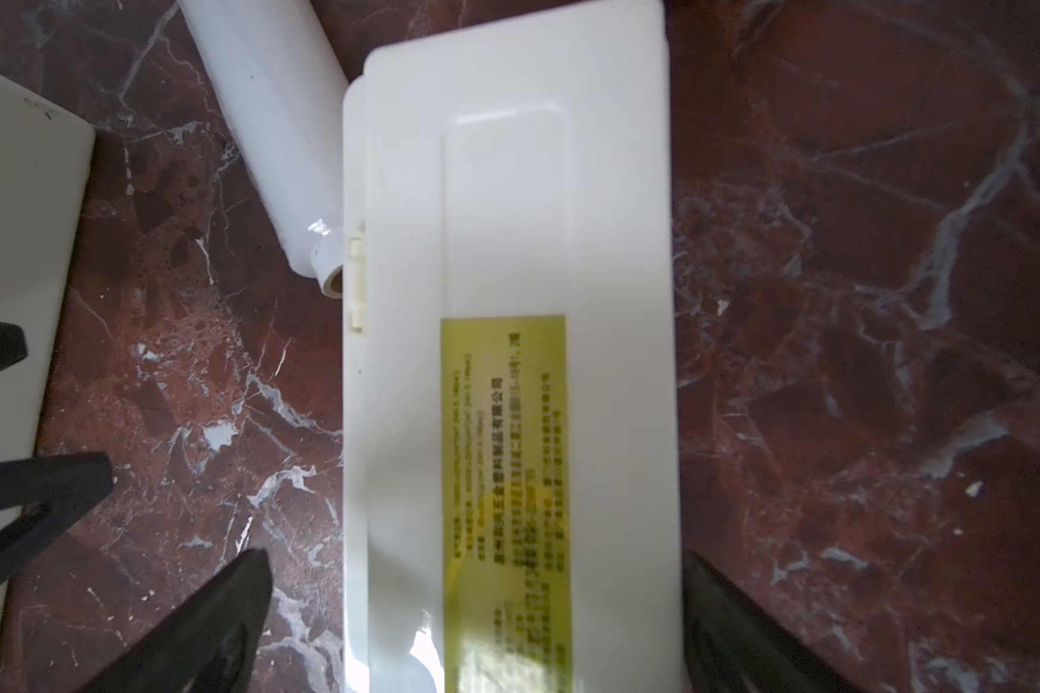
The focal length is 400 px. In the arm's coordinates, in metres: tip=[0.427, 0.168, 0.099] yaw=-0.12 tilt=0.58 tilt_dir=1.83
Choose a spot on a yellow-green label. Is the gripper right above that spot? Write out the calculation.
Yellow-green label: at (502, 356)
Where the gripper would land: (465, 567)
Gap right in the image: about 0.010 m
Gap up in the image: about 0.046 m
Image right, in the arm's axes = (cos(yaw), sin(yaw)) = (cos(-0.12), sin(-0.12)) = (0.993, -0.120)
Image up, in the arm's axes = (-sin(yaw), cos(yaw)) = (0.120, 0.993)
Move = gap right * image right + gap up * image up = 0.010 * (0.993, -0.120) + 0.046 * (0.120, 0.993) = (0.015, 0.044) m
Target = tip + move = (0.427, 0.168) + (0.015, 0.044) = (0.442, 0.212) m
Distance to move = sqrt(0.015^2 + 0.044^2) = 0.046 m
Lined up (within 0.02 m)? 0.046 >= 0.02, so no
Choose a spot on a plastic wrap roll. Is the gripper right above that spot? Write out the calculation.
Plastic wrap roll: at (256, 28)
Where the gripper would land: (465, 567)
Gap right in the image: about -0.103 m
Gap up in the image: about 0.178 m
Image right, in the arm's axes = (cos(yaw), sin(yaw)) = (cos(-0.12), sin(-0.12)) = (0.993, -0.120)
Image up, in the arm's axes = (-sin(yaw), cos(yaw)) = (0.120, 0.993)
Move = gap right * image right + gap up * image up = -0.103 * (0.993, -0.120) + 0.178 * (0.120, 0.993) = (-0.081, 0.189) m
Target = tip + move = (0.427, 0.168) + (-0.081, 0.189) = (0.346, 0.357) m
Distance to move = sqrt((-0.081)^2 + 0.189^2) = 0.206 m
Lined up (within 0.02 m)? 0.206 >= 0.02, so no
